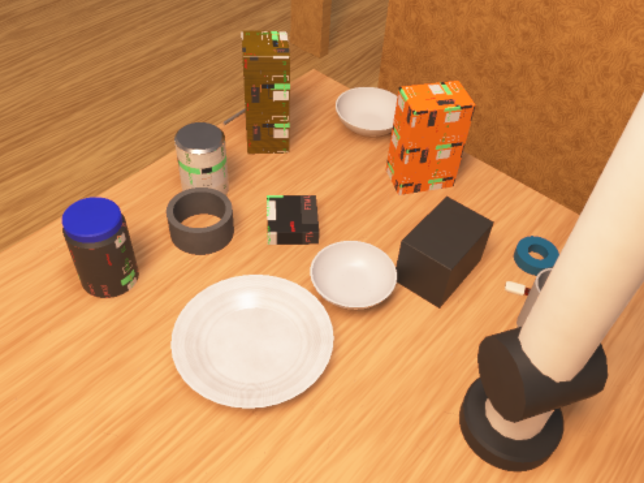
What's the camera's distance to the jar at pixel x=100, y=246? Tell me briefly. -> I'd say 83.9 centimeters.
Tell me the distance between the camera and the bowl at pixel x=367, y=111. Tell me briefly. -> I'd estimate 123.7 centimeters.
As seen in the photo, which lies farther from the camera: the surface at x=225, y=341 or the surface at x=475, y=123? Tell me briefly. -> Farther: the surface at x=475, y=123
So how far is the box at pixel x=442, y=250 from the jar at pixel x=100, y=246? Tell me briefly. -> About 44.8 centimeters.
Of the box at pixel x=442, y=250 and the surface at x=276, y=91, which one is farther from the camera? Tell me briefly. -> The surface at x=276, y=91 is further.
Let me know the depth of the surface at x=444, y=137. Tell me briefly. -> About 102.0 centimeters from the camera.
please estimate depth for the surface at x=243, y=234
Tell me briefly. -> Maybe 101.2 centimeters.
